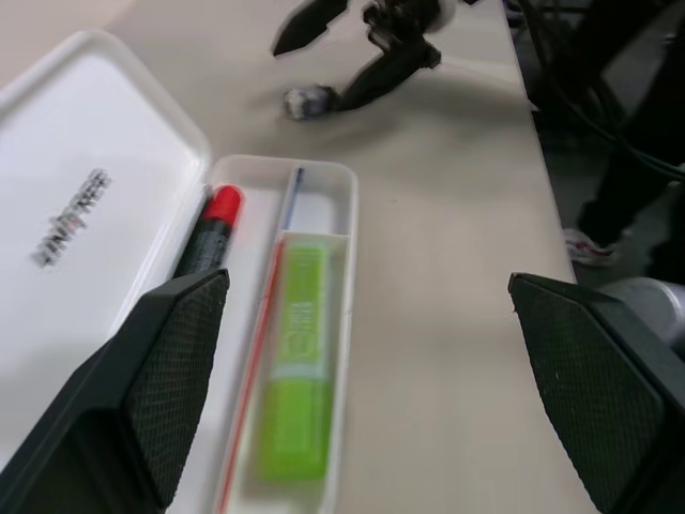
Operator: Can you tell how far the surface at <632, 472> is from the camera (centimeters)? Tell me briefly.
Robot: Looking through the camera, the surface at <632, 472> is about 6.2cm away.
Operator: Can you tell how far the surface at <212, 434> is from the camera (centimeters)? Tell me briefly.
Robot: Looking through the camera, the surface at <212, 434> is about 16.0cm away.
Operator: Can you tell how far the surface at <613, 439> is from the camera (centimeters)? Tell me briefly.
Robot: Looking through the camera, the surface at <613, 439> is about 6.5cm away.
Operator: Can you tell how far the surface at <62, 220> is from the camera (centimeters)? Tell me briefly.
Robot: Looking through the camera, the surface at <62, 220> is about 16.2cm away.
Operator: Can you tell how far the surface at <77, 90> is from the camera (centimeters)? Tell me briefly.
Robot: Looking through the camera, the surface at <77, 90> is about 18.3cm away.
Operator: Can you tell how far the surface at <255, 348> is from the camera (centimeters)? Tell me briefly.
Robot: Looking through the camera, the surface at <255, 348> is about 18.1cm away.
